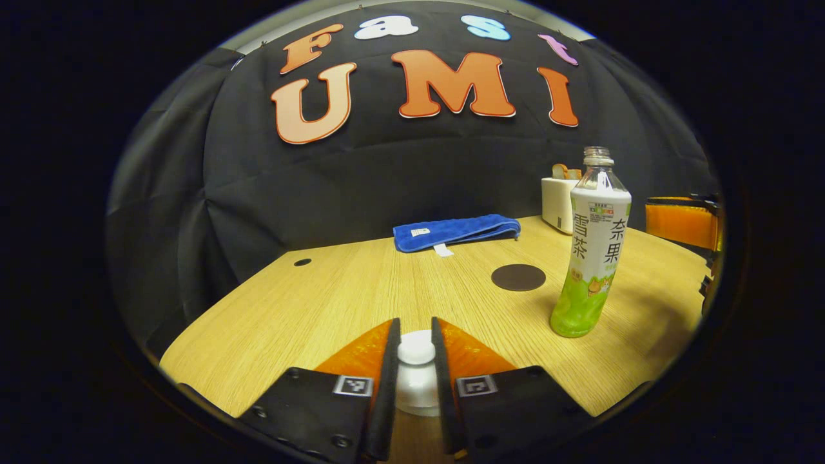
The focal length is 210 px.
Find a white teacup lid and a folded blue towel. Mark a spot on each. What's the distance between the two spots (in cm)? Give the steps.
White teacup lid: at (416, 380), depth ≈ 8.5 cm
Folded blue towel: at (454, 231), depth ≈ 55.8 cm
Difference across the image ≈ 15.7 cm
Depth difference = 55.8 - 8.5 = 47.3 cm
Total distance = √(difference across the image² + depth difference²) = √(15.7² + 47.3²) = 49.8 cm
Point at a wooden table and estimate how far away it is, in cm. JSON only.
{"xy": [335, 290], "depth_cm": 37.4}
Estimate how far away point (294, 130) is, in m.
0.493
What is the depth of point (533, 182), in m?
0.566
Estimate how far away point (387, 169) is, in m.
0.571
